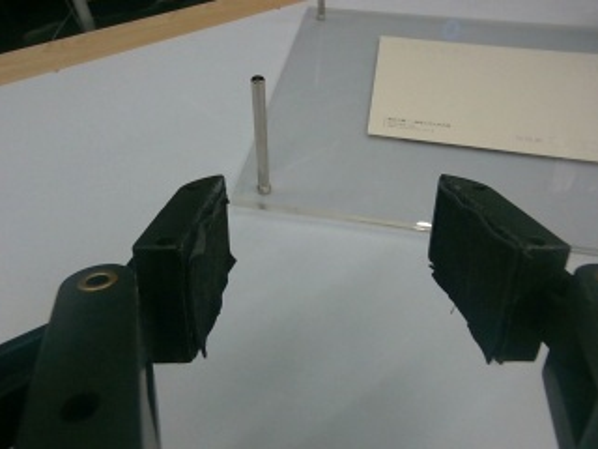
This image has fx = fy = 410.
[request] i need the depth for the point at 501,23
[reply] 369mm.
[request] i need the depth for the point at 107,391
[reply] 52mm.
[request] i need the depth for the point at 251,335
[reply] 174mm.
